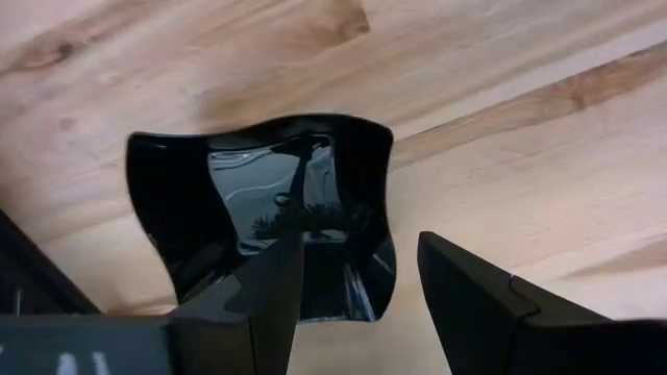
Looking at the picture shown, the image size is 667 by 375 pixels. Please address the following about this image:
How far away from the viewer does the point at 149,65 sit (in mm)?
126

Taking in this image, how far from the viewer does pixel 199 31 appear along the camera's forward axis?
0.398ft

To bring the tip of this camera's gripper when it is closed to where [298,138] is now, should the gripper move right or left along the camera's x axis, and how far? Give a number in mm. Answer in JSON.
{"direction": "left", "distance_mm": 24}

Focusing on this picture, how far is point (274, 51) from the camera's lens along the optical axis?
0.126 meters

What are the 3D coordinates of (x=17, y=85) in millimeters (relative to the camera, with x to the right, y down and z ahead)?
(-121, -40, 127)

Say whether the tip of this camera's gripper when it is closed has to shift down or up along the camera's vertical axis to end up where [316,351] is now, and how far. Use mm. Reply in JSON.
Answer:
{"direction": "down", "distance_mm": 78}

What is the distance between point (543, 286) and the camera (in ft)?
0.613

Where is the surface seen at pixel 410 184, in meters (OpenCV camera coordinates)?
(0.034, -0.003, 0.154)

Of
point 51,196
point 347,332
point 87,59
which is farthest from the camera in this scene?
point 347,332

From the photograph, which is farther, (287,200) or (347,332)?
(347,332)

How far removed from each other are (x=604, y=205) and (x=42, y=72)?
0.823ft

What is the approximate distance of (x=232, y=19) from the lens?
12.0 cm

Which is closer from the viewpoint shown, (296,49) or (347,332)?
(296,49)

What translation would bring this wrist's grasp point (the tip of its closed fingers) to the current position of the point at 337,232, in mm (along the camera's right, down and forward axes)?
(-10, -2, 27)

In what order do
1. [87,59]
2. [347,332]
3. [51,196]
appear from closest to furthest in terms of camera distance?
[87,59]
[51,196]
[347,332]

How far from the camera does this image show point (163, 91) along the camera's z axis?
0.130 meters

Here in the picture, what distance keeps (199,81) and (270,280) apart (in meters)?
0.093

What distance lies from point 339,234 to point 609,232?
0.144 metres

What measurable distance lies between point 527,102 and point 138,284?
203mm

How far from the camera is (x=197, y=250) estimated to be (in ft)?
0.465

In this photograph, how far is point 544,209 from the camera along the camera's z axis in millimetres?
164

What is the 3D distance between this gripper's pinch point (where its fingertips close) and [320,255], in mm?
33

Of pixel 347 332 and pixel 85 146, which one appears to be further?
pixel 347 332

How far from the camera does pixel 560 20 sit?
0.411 feet

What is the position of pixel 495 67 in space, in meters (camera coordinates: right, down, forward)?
(0.063, -0.049, 0.132)

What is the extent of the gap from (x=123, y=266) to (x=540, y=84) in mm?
208
